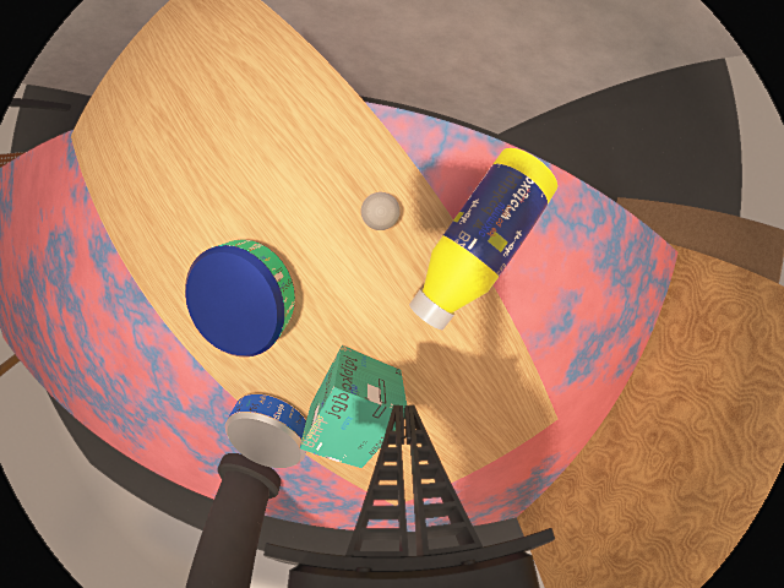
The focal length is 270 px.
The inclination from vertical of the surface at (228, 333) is 90 deg.
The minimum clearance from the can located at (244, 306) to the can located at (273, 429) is 59 mm.
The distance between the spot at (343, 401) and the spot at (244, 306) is 92 mm.
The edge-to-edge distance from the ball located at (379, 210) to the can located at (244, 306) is 67 mm.
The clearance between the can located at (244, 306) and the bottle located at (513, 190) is 84 mm.
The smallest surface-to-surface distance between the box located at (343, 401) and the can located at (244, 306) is 47 mm.
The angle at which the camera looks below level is 71 deg.
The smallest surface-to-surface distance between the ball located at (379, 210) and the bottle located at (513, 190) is 30 mm.
